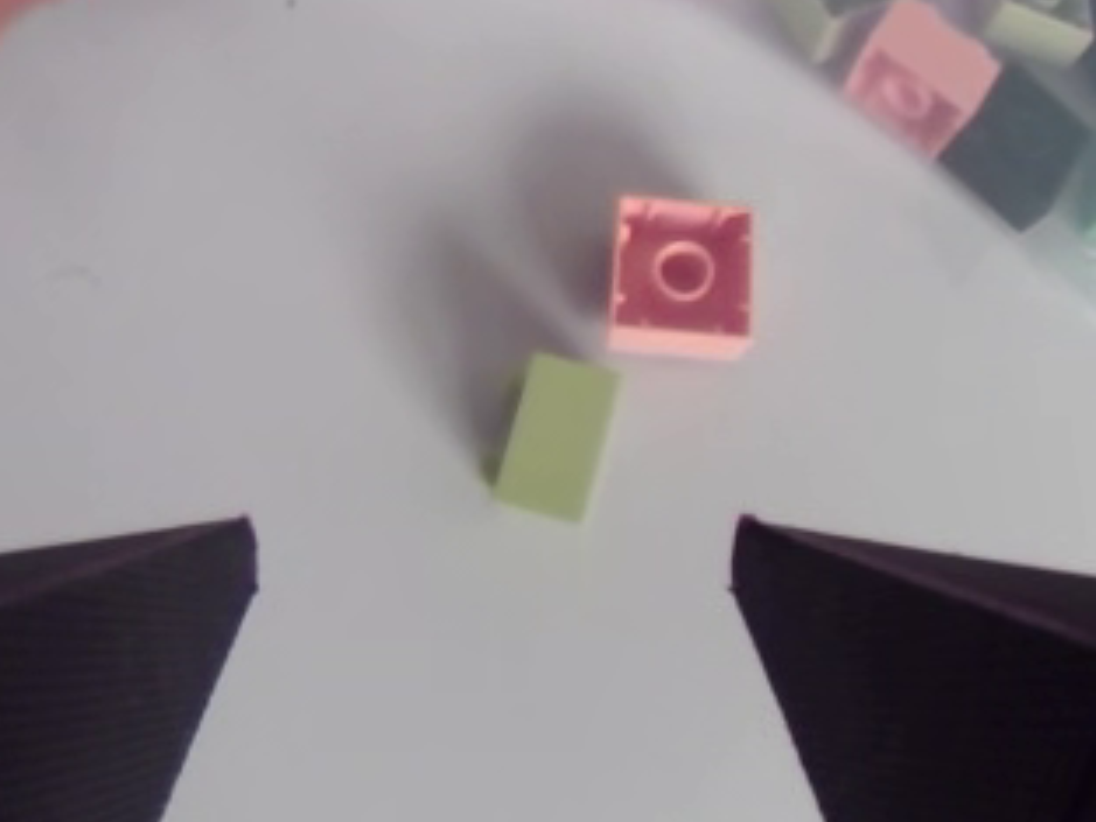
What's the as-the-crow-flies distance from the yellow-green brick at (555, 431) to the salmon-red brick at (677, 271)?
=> approximately 4.8 centimeters
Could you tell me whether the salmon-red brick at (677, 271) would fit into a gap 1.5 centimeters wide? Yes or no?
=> no
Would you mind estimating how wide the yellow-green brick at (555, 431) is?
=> approximately 1.8 centimeters
